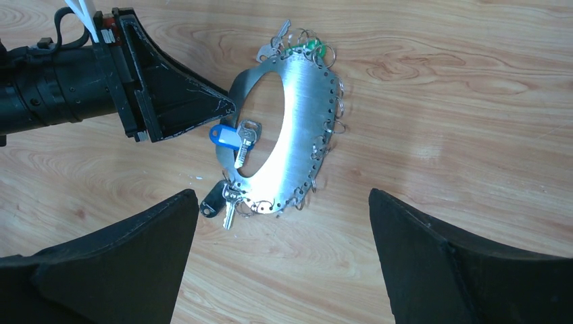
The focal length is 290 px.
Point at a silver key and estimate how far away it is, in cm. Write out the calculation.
Position in the image: (265, 52)
Endpoints: (257, 61), (288, 28)
Span in pixels = sqrt((288 - 257)^2 + (61 - 28)^2) = 45 px
Real span: about 4.6 cm
Distance = focal length * real span / span in pixels = 290 * 4.6 / 45 = 29.6 cm
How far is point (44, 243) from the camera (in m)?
0.418
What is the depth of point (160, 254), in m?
0.105
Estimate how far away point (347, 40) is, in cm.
28.3
